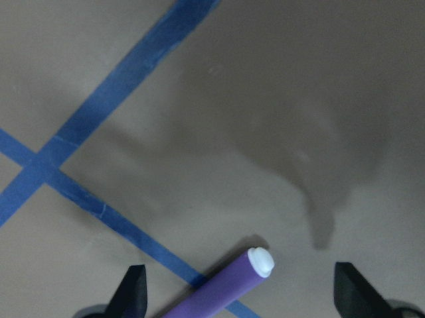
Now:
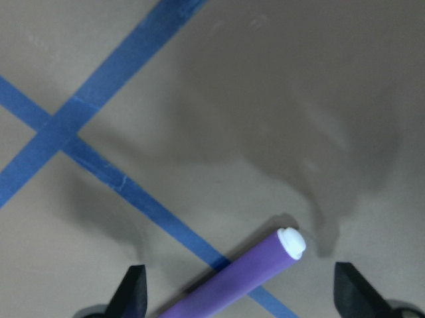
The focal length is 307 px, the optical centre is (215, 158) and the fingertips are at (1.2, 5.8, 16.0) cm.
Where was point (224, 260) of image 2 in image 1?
[202, 277]
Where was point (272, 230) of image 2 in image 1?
[244, 250]
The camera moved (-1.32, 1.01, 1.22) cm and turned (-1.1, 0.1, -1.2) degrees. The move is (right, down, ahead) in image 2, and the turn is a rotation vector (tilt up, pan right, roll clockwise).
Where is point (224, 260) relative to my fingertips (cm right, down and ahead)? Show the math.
In image 1: (202, 277)
Lens distortion: small
With the camera's turn undone = (202, 277) rotated by (1.1, -0.1, 1.2) degrees = (199, 270)
Shift in x = 199 − 224 = -25 px
Pixels from centre = 199 − 215 = -16 px
Depth = (focal length × move right − pixels from centre × move ahead) / shift = (307 × (-1.32) − (-16) × 1.22) / (-25) = (-405.24 − (-19.52)) / (-25) = -385.72 / (-25) = 15.4 cm
Right of the camera = (x − centre x) × depth / focal length = (224 − 215) × 15.4 / 307 = 0.5 cm
Down from the camera = (y − centre y) × depth / focal length = (260 − 158) × 15.4 / 307 = 5.1 cm
Offset = (right, down, depth) − fingertips = (0.5, 5.1, 15.4) − (1.2, 5.8, 16.0) = (-0.7, -0.7, -0.6) cm
Is that point where the fingertips would close? yes
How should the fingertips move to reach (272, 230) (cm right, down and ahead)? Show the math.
In image 1: (244, 250)
Lens distortion: small
With the camera's turn undone = (244, 250) rotated by (1.1, -0.1, 1.2) degrees = (241, 244)
Shift in x = 241 − 272 = -31 px
Pixels from centre = 241 − 215 = 26 px
Depth = (focal length × move right − pixels from centre × move ahead) / shift = (307 × (-1.32) − 26 × 1.22) / (-31) = (-405.24 − 31.72) / (-31) = -436.96 / (-31) = 14.1 cm
Right of the camera = (x − centre x) × depth / focal length = (272 − 215) × 14.1 / 307 = 2.6 cm
Down from the camera = (y − centre y) × depth / focal length = (230 − 158) × 14.1 / 307 = 3.3 cm
Offset = (right, down, depth) − fingertips = (2.6, 3.3, 14.1) − (1.2, 5.8, 16.0) = (1.4, -2.5, -1.9) cm
Is that point where the fingertips would close? no
